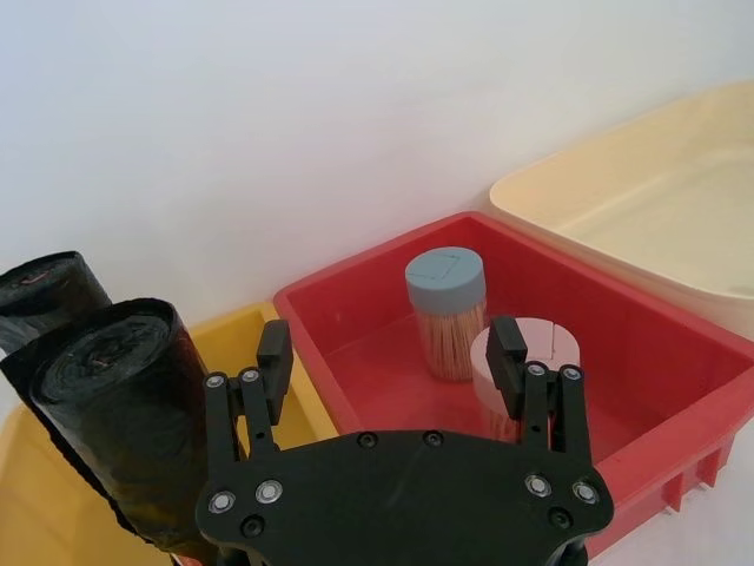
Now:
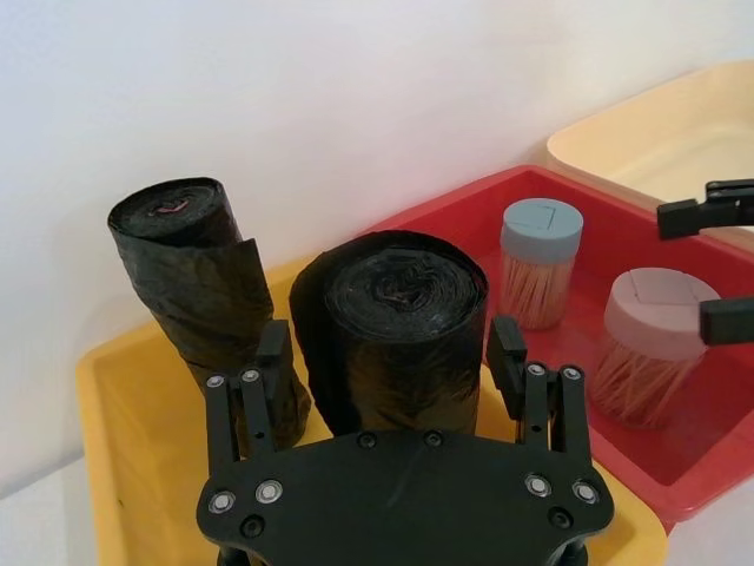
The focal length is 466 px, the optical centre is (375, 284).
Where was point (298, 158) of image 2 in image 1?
[205, 223]
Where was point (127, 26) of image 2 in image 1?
[20, 129]
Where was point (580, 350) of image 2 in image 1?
hidden
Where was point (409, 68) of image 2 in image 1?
[315, 133]
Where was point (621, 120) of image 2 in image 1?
[588, 158]
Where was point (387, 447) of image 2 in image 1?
on the gripper
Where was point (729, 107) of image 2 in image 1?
[732, 132]
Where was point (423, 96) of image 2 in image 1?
[336, 156]
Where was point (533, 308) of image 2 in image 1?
[447, 360]
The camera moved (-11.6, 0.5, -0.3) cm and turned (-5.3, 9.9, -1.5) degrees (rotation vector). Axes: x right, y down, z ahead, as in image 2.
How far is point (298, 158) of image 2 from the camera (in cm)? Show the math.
In image 1: (205, 223)
Lens distortion: small
Corrected for the turn = (205, 223) rotated by (5.3, -9.9, 1.5) degrees = (105, 165)
Shift in x = 105 - 298 = -193 px
Pixels from centre = 105 - 375 = -270 px
Depth = (focal length * move right - pixels from centre * move ahead) / shift = (466 * (-11.6) - (-270) * (-0.3)) / (-193) = (-5405.6 - 81) / (-193) = -5486.6 / (-193) = 28.4 cm
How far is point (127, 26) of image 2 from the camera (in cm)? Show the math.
In image 1: (20, 129)
Lens distortion: small
Corrected for the turn = (20, 129) rotated by (5.3, -9.9, 1.5) degrees = (-142, 34)
Shift in x = -142 - 127 = -269 px
Pixels from centre = -142 - 375 = -517 px
Depth = (focal length * move right - pixels from centre * move ahead) / shift = (466 * (-11.6) - (-517) * (-0.3)) / (-269) = (-5405.6 - 155.1) / (-269) = -5560.7 / (-269) = 20.7 cm
